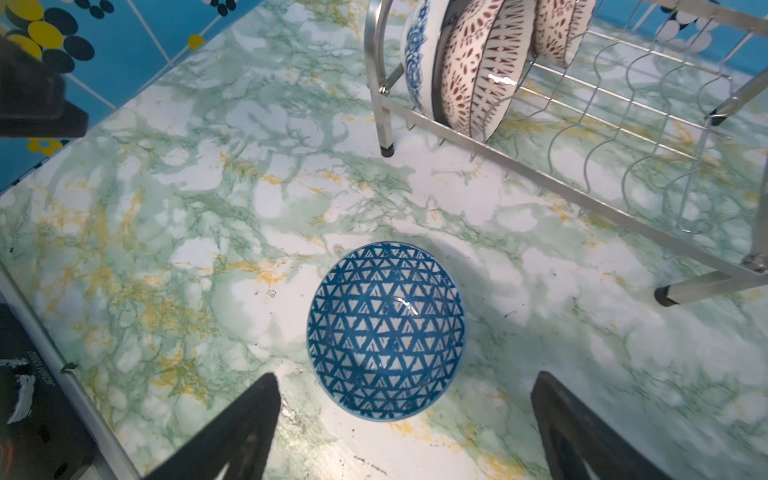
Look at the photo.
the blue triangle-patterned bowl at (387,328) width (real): 115 millimeters
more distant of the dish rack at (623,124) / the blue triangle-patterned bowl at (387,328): the dish rack
